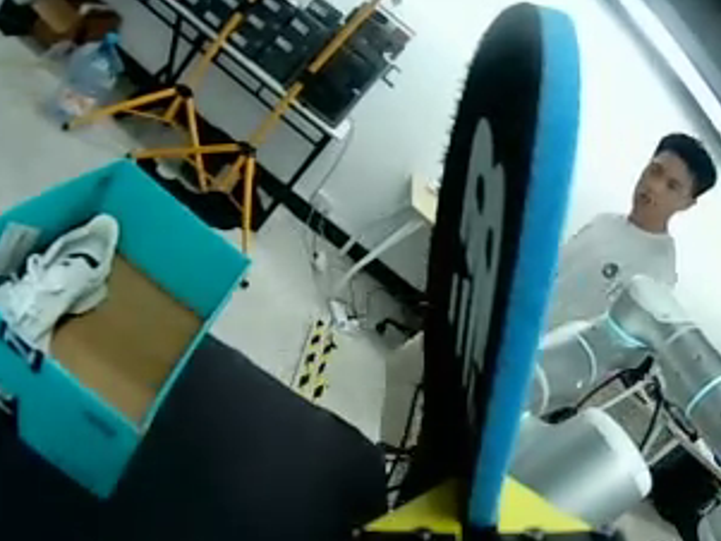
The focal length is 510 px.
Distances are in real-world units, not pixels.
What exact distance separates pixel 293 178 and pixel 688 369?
299.9 cm

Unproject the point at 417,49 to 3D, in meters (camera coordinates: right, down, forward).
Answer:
(0.311, -1.416, 2.998)

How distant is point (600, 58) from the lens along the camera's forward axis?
2941 mm

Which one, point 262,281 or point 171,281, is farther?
point 262,281

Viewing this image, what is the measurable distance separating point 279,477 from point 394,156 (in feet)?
9.27

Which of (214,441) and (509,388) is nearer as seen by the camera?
(509,388)

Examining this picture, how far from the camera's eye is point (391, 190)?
3405 mm

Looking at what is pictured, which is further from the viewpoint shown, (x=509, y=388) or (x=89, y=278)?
(x=89, y=278)

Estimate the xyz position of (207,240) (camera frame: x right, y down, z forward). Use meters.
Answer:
(-0.245, -0.049, 0.776)

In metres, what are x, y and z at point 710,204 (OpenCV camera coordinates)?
(2.706, -0.571, 3.256)

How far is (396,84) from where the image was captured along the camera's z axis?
3.10m

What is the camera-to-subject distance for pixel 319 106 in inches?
110.93

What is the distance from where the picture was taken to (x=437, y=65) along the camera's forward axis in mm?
3029

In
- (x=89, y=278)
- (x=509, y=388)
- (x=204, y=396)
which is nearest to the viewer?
(x=509, y=388)

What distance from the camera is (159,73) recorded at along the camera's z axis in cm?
322.5

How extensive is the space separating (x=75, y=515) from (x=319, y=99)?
104.82 inches

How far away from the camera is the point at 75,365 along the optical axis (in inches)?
23.24

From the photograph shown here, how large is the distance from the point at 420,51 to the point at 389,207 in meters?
1.08

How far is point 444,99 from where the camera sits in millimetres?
3109

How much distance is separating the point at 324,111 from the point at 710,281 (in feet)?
11.01

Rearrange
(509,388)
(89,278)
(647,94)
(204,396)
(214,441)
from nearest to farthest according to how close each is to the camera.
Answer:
(509,388)
(89,278)
(214,441)
(204,396)
(647,94)

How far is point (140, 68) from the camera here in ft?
10.73

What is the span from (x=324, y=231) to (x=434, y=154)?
0.94 m
